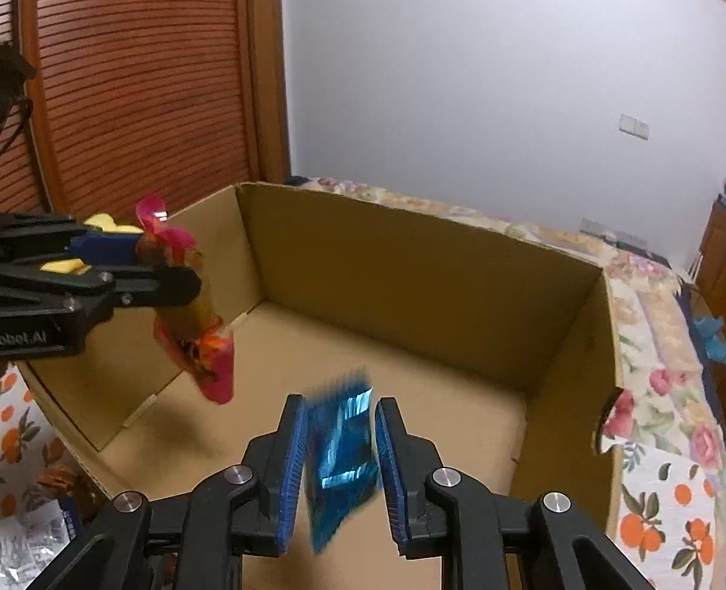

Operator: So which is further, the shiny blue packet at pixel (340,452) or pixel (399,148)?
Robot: Pixel (399,148) is further.
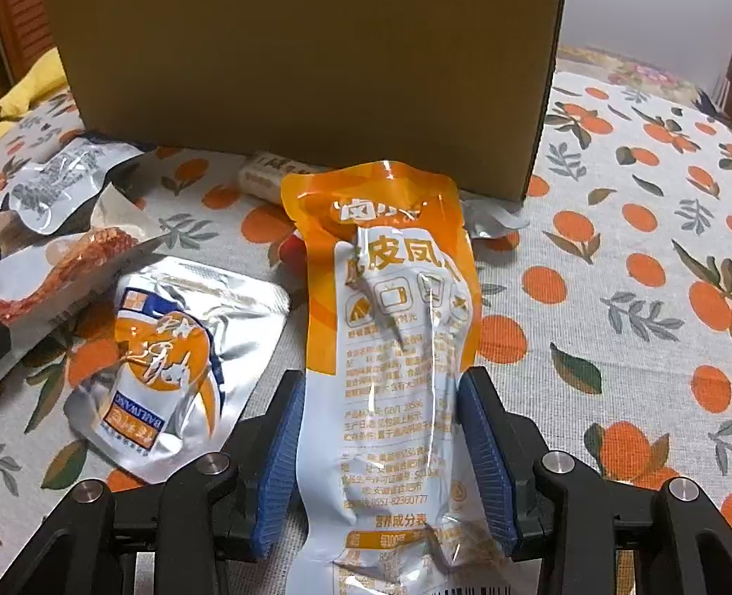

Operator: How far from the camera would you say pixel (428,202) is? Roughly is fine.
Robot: Maybe 15 centimetres.
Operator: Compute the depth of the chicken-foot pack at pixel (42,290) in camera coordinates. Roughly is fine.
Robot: Maybe 14 centimetres.
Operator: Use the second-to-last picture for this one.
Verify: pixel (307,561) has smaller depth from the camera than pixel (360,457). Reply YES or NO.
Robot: NO
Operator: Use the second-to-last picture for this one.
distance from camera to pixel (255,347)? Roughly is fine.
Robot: I'd estimate 31 centimetres.
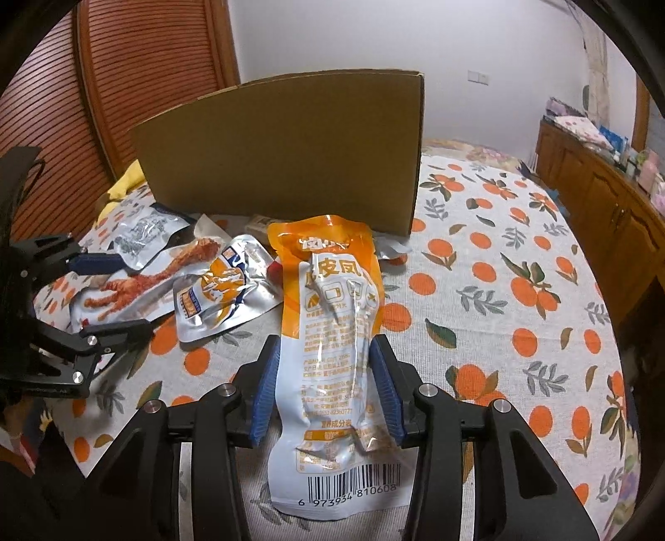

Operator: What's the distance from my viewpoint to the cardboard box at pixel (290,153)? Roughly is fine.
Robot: Around 17 centimetres.
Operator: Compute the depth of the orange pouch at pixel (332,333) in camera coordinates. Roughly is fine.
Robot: Its depth is about 11 centimetres.
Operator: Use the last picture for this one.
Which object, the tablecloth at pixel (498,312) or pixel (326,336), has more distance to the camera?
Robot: The tablecloth at pixel (498,312) sits farther back.
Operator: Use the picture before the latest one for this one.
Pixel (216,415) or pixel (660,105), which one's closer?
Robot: Pixel (216,415) sits closer.
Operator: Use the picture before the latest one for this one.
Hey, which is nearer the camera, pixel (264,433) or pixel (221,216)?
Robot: It's pixel (264,433).
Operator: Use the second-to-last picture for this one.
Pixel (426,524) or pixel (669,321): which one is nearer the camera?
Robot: Pixel (426,524) is closest.
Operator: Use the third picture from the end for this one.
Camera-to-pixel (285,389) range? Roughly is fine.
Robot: The depth is 27 centimetres.
